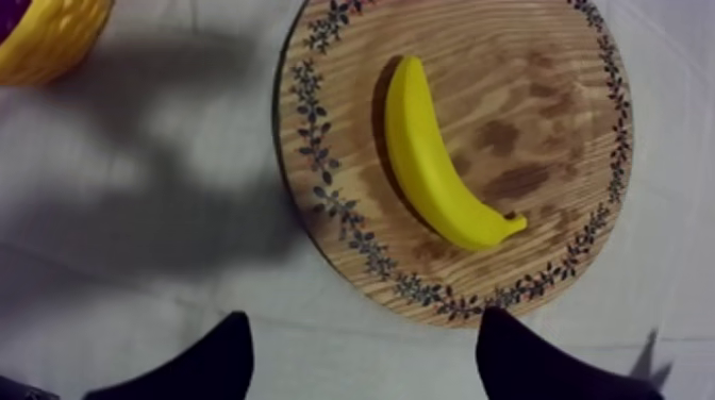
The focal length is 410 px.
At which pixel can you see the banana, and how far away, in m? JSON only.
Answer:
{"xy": [431, 160], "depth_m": 0.267}

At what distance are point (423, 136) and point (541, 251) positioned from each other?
156 mm

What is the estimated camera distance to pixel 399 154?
27.3 centimetres

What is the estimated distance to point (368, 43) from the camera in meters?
0.277

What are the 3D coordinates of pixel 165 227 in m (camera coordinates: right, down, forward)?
(-0.133, 0.016, 0.263)

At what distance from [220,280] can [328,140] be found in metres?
0.124

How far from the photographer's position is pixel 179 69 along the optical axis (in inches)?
9.94

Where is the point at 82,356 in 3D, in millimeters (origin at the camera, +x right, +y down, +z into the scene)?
(-218, 121, 257)

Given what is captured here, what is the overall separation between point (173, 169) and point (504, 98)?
257 mm

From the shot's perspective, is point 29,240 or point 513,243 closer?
point 29,240

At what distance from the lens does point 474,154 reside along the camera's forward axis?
0.309 metres

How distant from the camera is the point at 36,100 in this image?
0.742 ft

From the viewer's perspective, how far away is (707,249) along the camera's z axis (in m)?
0.422

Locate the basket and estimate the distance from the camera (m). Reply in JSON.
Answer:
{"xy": [49, 38], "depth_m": 0.151}

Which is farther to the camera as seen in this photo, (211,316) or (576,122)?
(576,122)

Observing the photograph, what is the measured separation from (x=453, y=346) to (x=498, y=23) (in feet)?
0.895

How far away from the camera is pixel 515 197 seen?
0.322m

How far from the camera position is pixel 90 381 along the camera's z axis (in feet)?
0.855
